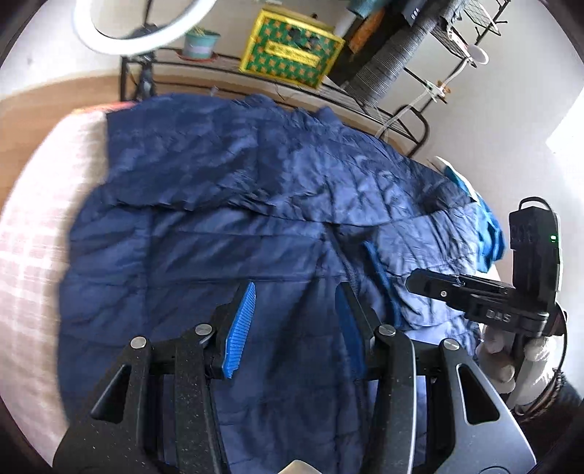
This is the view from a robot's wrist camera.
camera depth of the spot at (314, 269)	22 cm
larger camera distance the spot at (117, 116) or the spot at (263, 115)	the spot at (263, 115)
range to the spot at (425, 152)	137 cm
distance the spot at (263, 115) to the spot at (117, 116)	25 cm
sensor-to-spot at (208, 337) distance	7 cm
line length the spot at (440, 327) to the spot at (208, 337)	32 cm
